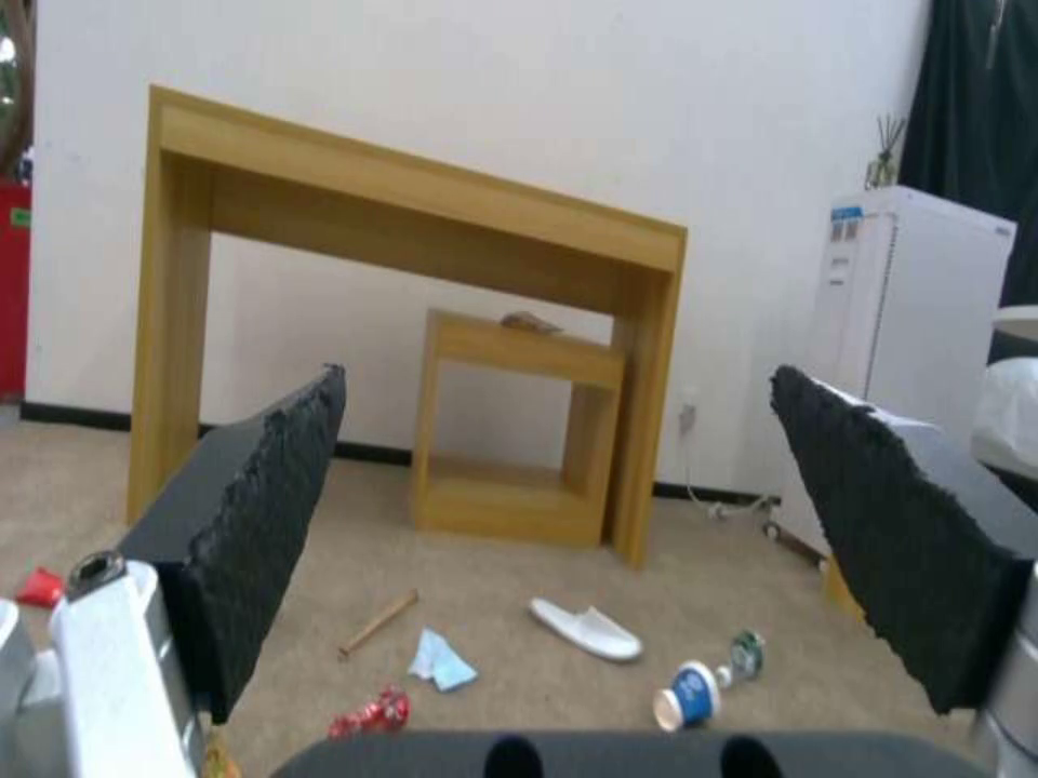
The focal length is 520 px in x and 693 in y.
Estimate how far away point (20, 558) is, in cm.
103.9
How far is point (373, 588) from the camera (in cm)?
119.5
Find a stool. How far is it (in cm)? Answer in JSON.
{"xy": [460, 495], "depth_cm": 154.6}
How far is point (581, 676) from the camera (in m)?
1.051
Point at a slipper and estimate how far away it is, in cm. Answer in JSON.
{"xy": [593, 630], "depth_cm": 114.8}
